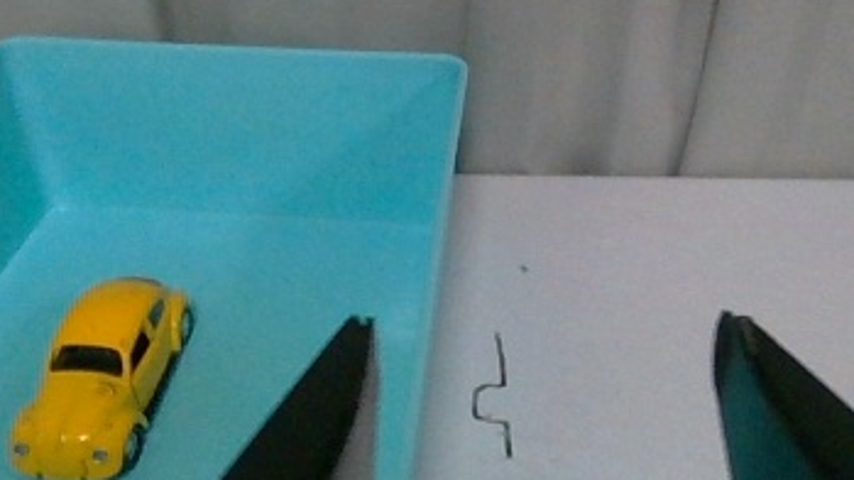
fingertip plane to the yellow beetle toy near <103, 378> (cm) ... 20
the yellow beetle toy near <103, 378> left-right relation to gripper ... left
